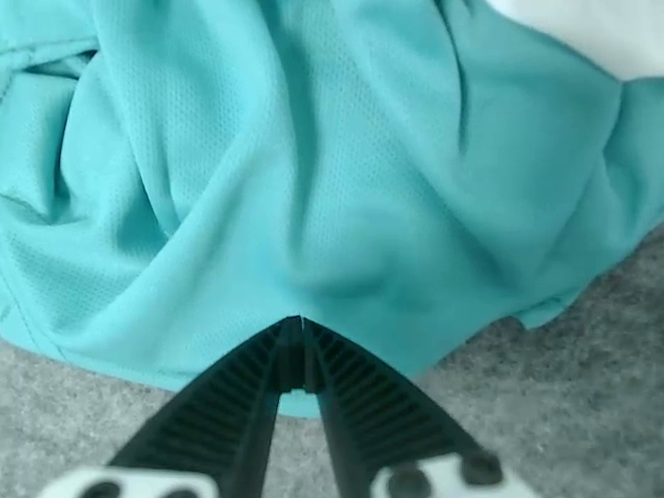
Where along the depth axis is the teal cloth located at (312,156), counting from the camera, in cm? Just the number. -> 11
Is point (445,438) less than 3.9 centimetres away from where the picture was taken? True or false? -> False.
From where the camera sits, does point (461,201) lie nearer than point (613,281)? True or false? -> True.
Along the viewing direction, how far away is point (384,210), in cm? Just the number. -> 11
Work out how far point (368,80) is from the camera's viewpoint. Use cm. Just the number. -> 10
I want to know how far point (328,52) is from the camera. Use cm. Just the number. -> 10
